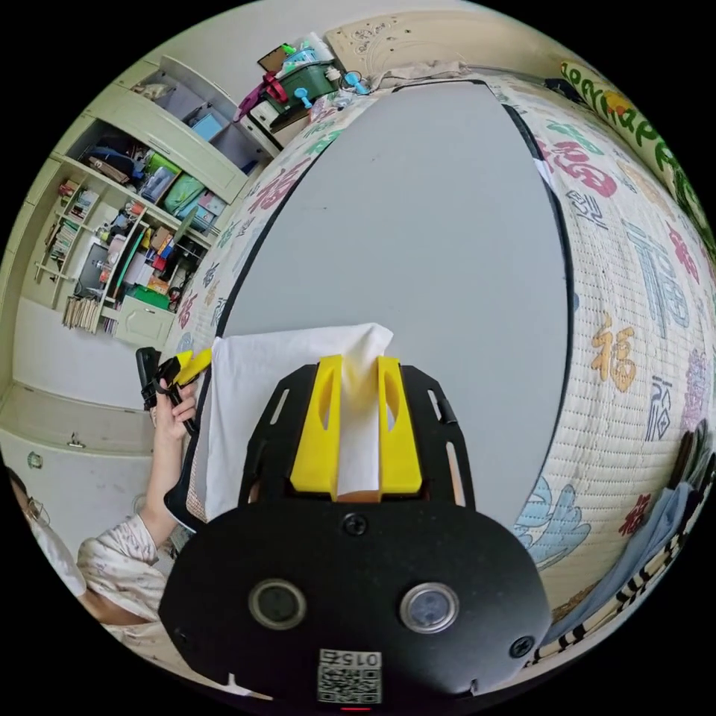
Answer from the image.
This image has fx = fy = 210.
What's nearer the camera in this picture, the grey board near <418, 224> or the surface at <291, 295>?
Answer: The grey board near <418, 224>
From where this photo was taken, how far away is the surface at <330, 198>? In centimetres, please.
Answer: 27.5 centimetres
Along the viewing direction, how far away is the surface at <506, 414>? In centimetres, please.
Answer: 12.8 centimetres
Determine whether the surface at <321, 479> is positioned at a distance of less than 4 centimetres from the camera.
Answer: No
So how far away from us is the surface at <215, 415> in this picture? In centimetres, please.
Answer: 24.5 centimetres
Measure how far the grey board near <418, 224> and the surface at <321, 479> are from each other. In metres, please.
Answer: 0.242 metres
